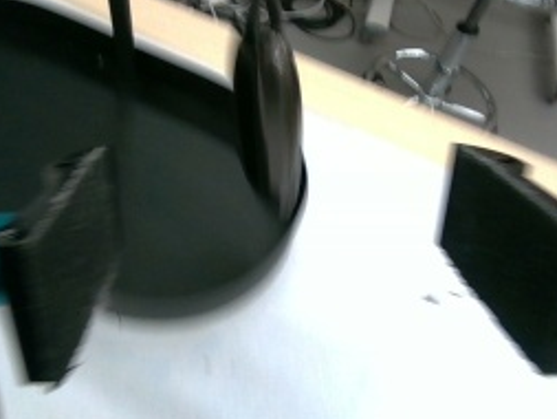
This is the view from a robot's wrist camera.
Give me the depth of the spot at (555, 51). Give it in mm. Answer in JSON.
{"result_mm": 1523}
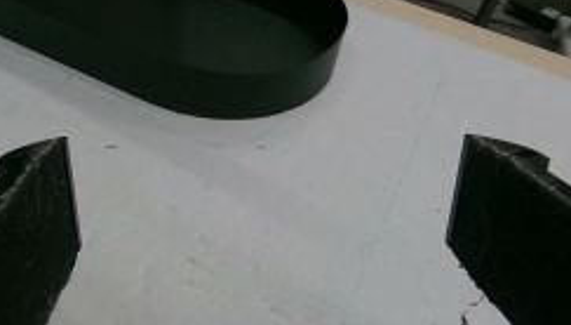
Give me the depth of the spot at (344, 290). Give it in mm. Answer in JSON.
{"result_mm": 209}
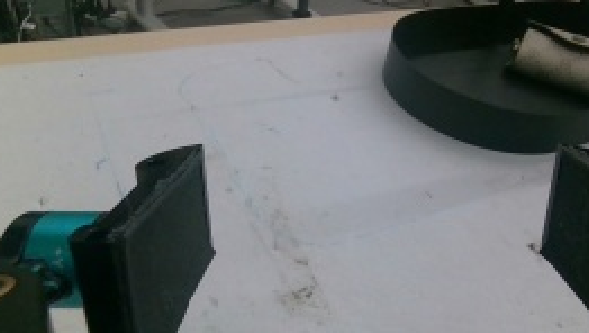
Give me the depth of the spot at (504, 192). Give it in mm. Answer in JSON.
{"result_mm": 263}
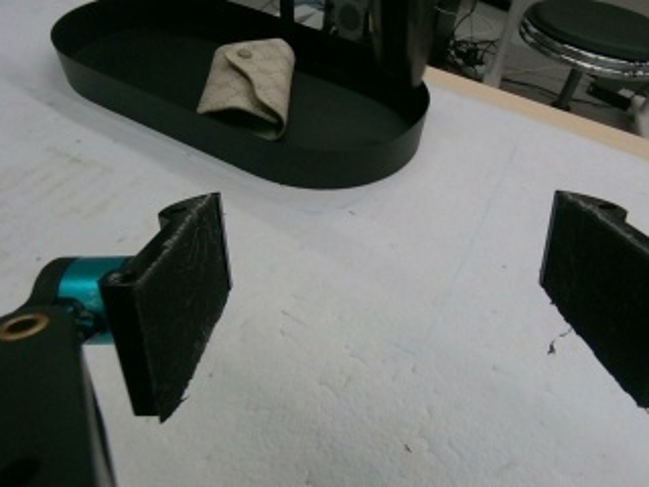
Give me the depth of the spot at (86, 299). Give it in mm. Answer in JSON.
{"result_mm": 82}
